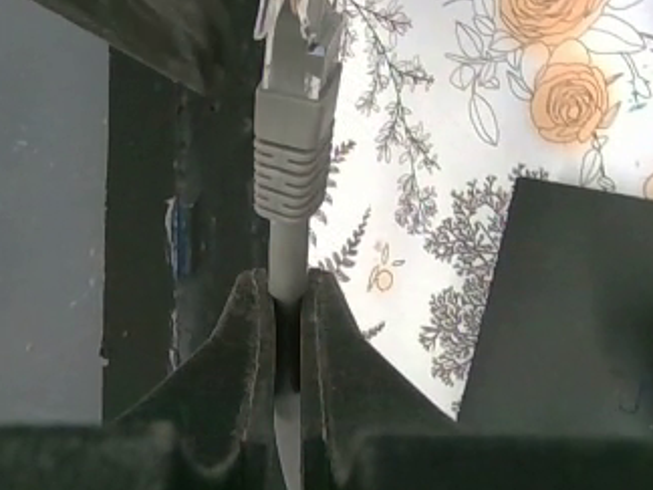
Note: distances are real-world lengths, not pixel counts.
| range the spot at (39, 408) to the spot at (408, 416) | 38.7 centimetres |
| true distance the spot at (631, 232) to the spot at (111, 230) | 27.0 centimetres |
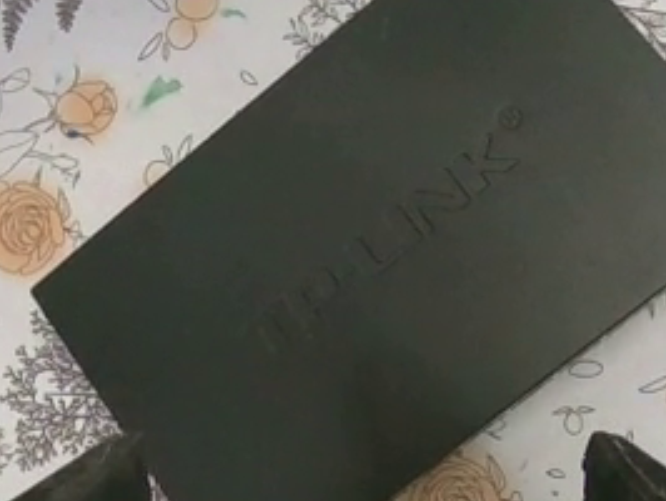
| range the spot at (156, 291) to the spot at (38, 131) | 7.6 centimetres |
| true distance the spot at (499, 43) to the spot at (517, 497) | 11.2 centimetres |
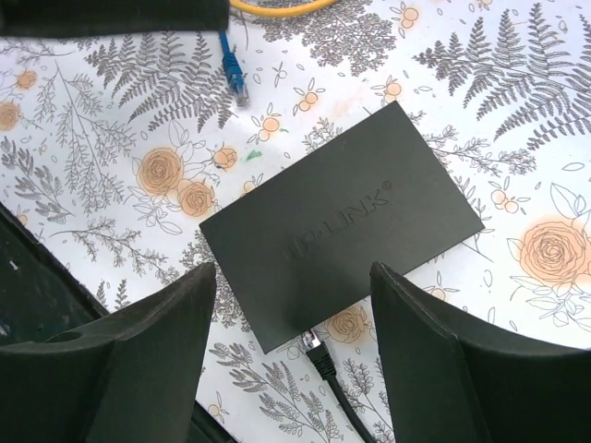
| range the spot at (500, 203) to the spot at (54, 73) | 39.0 centimetres |
| true distance the spot at (289, 396) to the spot at (30, 154) | 30.7 centimetres |
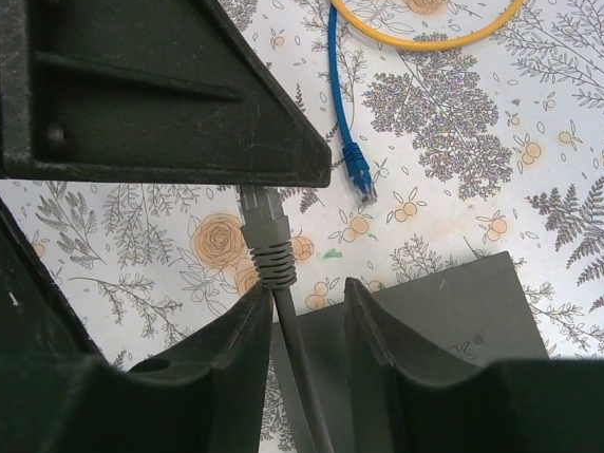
| range the spot at (326, 276) to the spot at (509, 68) | 20.0 centimetres |
| true distance the spot at (287, 428) to the spot at (493, 326) | 14.5 centimetres |
